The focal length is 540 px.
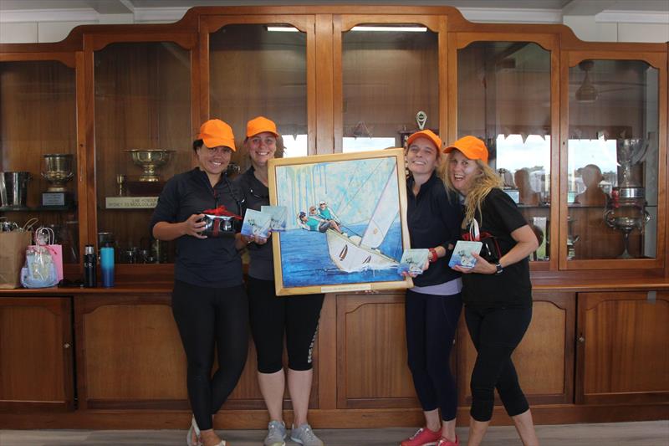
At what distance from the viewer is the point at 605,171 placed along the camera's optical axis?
11.4 ft

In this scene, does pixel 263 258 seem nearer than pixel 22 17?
Yes

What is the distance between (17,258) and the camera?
10.0 feet

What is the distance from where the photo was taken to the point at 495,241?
2330mm

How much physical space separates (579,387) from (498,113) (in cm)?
170

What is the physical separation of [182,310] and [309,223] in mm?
714

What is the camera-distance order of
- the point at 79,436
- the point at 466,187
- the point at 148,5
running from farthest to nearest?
1. the point at 148,5
2. the point at 79,436
3. the point at 466,187

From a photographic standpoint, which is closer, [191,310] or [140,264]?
[191,310]

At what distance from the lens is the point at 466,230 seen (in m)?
2.40

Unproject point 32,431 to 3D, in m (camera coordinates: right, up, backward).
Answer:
(-1.68, -1.16, -3.03)

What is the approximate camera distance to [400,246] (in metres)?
2.58

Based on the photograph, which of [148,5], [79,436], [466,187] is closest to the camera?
[466,187]

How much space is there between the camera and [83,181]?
319cm

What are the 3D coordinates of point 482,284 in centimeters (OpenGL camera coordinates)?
(63, -27, -233)

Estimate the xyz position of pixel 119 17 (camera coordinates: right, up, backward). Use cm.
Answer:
(-148, 142, -374)

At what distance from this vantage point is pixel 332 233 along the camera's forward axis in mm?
2598

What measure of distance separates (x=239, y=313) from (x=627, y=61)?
9.11 feet

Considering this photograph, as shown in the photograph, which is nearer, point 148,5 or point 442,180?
point 442,180

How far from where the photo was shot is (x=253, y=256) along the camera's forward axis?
2.66 meters

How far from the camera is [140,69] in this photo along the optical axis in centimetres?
329

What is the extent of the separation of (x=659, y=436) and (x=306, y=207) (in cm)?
228

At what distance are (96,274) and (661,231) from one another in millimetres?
3384

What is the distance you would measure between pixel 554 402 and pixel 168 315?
2.22m
